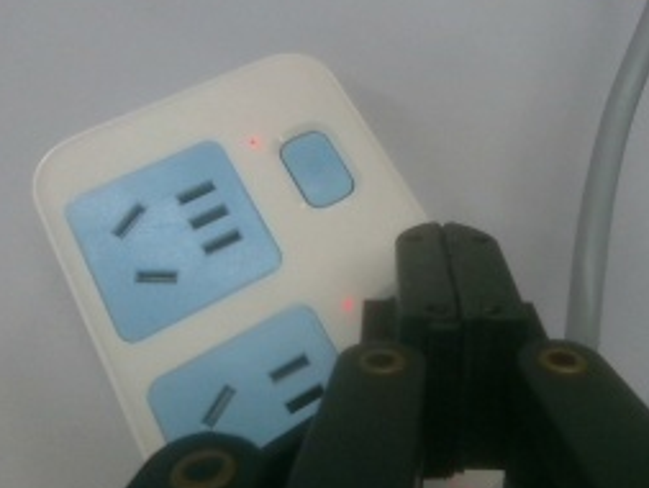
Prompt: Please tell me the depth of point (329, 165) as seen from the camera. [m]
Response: 0.123 meters or so.

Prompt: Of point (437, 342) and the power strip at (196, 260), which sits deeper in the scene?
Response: It's the power strip at (196, 260).

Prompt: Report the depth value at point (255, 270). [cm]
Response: Roughly 11.5 centimeters from the viewpoint.

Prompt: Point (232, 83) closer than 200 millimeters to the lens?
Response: Yes

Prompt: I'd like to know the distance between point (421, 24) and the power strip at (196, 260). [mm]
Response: roughly 108 millimeters

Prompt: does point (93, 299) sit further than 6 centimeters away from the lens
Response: Yes

